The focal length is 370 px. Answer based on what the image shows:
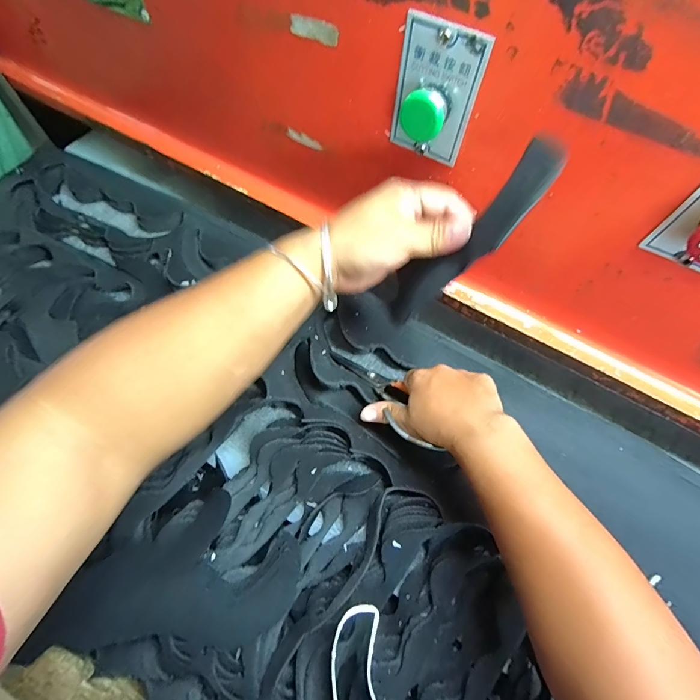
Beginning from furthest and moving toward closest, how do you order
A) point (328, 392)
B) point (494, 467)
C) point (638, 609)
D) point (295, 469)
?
point (328, 392)
point (295, 469)
point (494, 467)
point (638, 609)

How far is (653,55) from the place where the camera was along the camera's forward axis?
7.79 inches

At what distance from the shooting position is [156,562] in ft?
1.056

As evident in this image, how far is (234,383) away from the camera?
270 millimetres

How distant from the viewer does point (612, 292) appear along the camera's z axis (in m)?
0.321

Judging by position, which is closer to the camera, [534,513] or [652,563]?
[534,513]

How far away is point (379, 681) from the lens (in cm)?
31.9

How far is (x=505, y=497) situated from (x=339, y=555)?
0.189 m

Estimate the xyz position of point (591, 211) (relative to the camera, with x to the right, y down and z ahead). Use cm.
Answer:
(18.4, -10.6, 28.2)

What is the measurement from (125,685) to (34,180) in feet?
2.078

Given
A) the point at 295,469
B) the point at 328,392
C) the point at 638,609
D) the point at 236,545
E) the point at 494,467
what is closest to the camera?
the point at 638,609

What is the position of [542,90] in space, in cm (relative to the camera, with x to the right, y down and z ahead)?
(12.3, -16.5, 23.5)

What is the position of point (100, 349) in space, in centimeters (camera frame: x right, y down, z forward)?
(-15.4, 0.0, 22.8)

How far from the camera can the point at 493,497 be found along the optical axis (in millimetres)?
275

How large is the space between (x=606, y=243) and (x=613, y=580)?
23.9cm

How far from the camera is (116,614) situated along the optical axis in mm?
305

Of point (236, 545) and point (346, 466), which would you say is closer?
point (236, 545)

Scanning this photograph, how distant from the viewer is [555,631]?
0.227 m

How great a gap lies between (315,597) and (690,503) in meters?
0.391

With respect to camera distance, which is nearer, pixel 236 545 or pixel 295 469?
pixel 236 545

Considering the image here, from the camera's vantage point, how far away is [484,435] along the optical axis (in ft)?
0.985

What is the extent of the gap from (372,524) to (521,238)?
30.6cm

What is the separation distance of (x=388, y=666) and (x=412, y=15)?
503 mm
